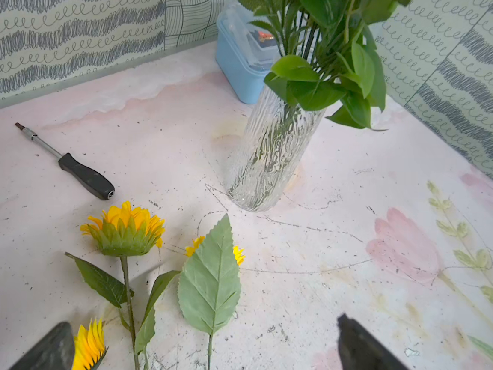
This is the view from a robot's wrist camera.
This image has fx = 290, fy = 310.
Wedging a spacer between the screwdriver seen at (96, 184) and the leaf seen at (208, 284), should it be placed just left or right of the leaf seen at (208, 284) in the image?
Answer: Left
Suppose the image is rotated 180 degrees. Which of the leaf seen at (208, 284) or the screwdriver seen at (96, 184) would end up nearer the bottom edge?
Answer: The screwdriver
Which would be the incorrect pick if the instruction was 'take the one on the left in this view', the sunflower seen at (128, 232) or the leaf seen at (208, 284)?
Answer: The leaf
